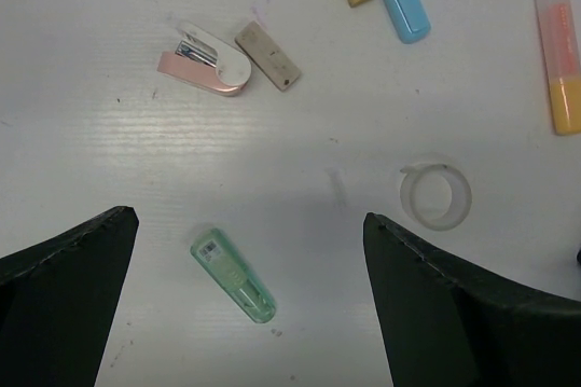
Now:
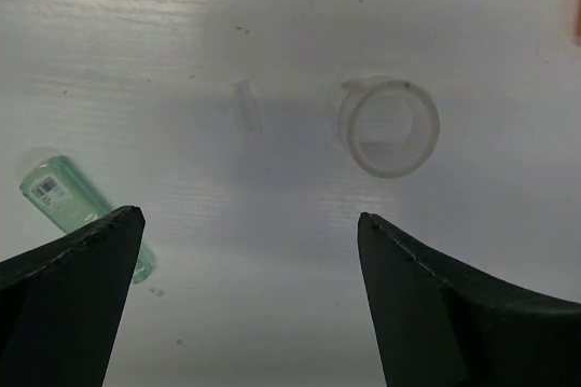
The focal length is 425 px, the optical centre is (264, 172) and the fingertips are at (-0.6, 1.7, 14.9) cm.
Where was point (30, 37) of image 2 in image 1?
[202, 152]
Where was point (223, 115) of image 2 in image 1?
[323, 195]
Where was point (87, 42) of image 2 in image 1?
[237, 153]
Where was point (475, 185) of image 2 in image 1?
[505, 237]
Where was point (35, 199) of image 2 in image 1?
[200, 257]
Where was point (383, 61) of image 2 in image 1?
[426, 153]
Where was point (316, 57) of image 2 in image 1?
[382, 154]
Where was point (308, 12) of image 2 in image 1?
[374, 127]
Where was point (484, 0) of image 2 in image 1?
[487, 111]
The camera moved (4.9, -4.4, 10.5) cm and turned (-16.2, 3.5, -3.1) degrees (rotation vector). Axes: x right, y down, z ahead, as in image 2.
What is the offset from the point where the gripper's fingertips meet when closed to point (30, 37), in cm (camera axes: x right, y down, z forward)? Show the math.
Same point in image 1: (202, 152)
Lens distortion: small
Without the rotation = (202, 152) rotated by (16.2, -3.5, 3.1) degrees = (175, 21)
Shift in x = 175 - 30 = 145 px
Pixels from centre = 175 - 264 = -89 px
Depth = (focal length × move right - pixels from centre × move ahead) / shift = (425 × 4.9 - (-89) × 10.5) / 145 = (2082.5 - (-934.5)) / 145 = 3017 / 145 = 20.8 cm
Right of the camera ≈ -11.6 cm
Down from the camera ≈ -6.7 cm
From the fingertips = (right, down, depth) - fingertips = (-11.6, -6.7, 20.8) - (-0.6, 1.7, 14.9) = (-11.0, -8.4, 5.9) cm
Is that point where the fingertips would close? no
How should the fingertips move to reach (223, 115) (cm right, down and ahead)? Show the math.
Same point in image 1: (323, 195)
Lens distortion: small
Without the rotation = (323, 195) rotated by (16.2, -3.5, 3.1) degrees = (300, 76)
Shift in x = 300 - 223 = 77 px
Pixels from centre = 300 - 264 = 36 px
Depth = (focal length × move right - pixels from centre × move ahead) / shift = (425 × 4.9 - 36 × 10.5) / 77 = (2082.5 - 378) / 77 = 1704.5 / 77 = 22.1 cm
Right of the camera = (x - centre x) × depth / focal length = (223 - 264) × 22.1 / 425 = -2.1 cm
Down from the camera = (y - centre y) × depth / focal length = (115 - 172) × 22.1 / 425 = -3.0 cm
From the fingertips = (right, down, depth) - fingertips = (-2.1, -3.0, 22.1) - (-0.6, 1.7, 14.9) = (-1.5, -4.7, 7.2) cm
Is that point where the fingertips would close? no
